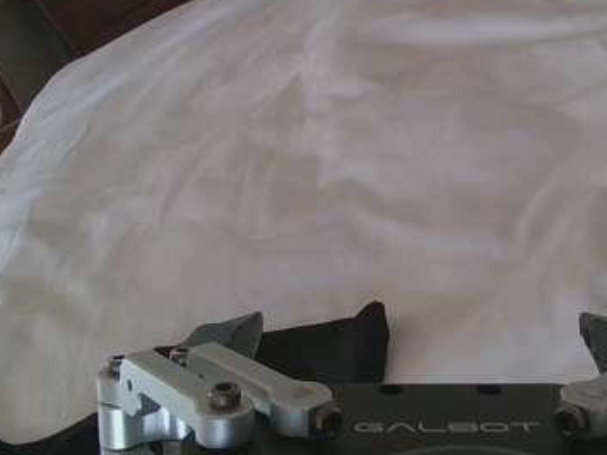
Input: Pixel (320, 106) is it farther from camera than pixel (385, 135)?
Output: yep
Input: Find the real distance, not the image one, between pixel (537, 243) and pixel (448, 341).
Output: roughly 0.082 m
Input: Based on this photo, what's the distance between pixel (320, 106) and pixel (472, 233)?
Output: roughly 0.279 m
